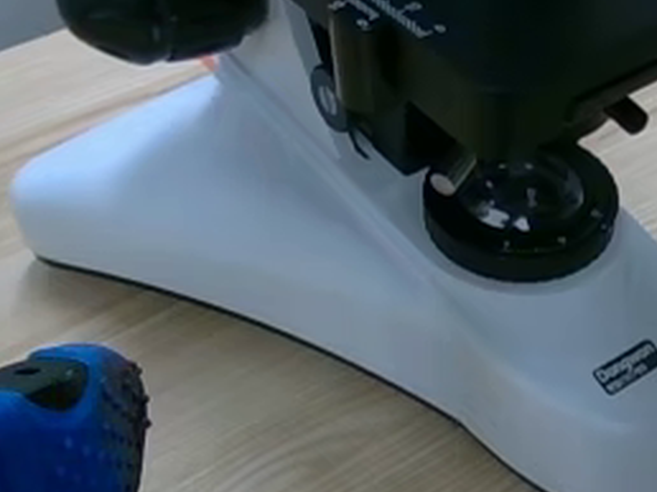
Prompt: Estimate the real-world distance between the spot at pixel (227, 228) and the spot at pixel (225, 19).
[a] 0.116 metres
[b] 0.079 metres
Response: [b]

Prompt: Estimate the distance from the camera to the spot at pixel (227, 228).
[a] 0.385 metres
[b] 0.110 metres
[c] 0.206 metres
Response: [a]

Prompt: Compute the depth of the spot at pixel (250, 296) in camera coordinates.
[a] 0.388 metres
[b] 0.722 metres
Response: [a]

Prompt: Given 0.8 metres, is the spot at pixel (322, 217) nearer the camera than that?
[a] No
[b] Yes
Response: [b]

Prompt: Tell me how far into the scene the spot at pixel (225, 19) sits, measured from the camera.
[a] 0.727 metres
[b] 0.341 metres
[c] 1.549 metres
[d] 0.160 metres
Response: [b]

